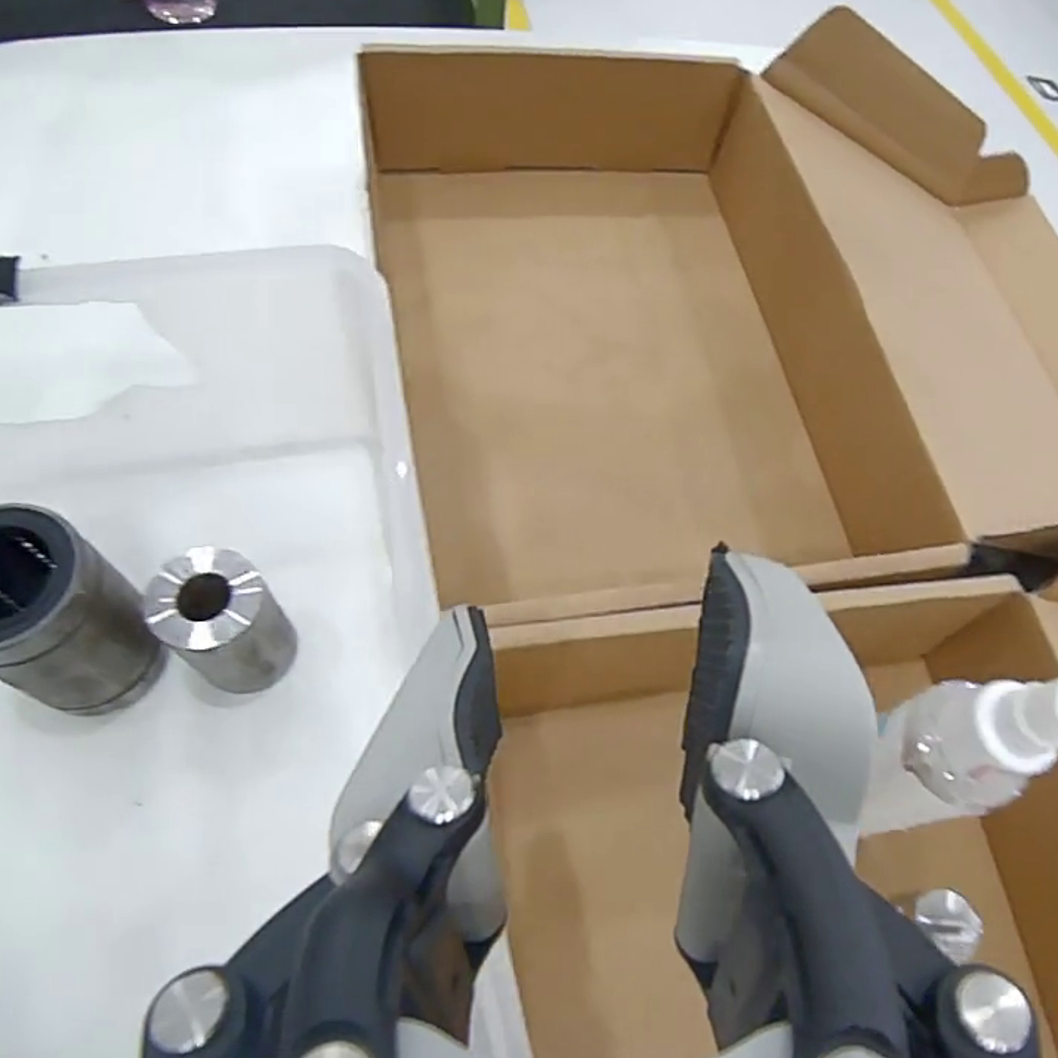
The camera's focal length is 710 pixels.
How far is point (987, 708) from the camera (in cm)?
19.4
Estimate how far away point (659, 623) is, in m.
0.245
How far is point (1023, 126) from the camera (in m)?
1.743
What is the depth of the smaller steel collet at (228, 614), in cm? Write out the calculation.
Physical size ≈ 3.8 cm
Edges: (182, 661), (264, 579)
Size in pixels = √((264 − 182)² + (661 − 579)²) = 116 px
Depth = focal length × physical size / size in pixels = 710 × 3.8 / 116 = 23.3 cm
